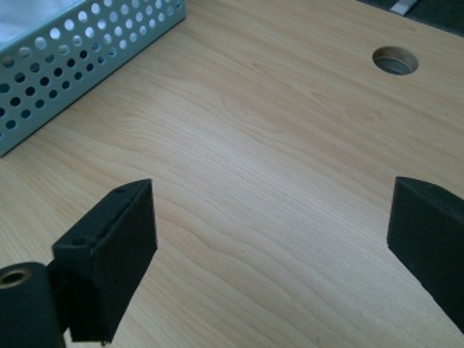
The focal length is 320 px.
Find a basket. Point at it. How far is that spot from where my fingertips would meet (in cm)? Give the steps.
Where the fingertips would meet: at (267, 192), depth ~ 11.2 cm
Basket: at (7, 93), depth ~ 25.9 cm
Ahead = object depth - fingertip depth = 25.9 - 11.2 = 14.7 cm
Right of the fingertips ~ -20.4 cm
Down from the fingertips ~ -7.3 cm
Distance = sqrt(ahead**2 + right**2 + down**2) = sqrt(14.7**2 + (-20.4)**2 + (-7.3)**2) = 26.2 cm
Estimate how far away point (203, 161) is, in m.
0.280
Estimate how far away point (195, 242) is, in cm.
24.0
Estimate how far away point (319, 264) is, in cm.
22.9
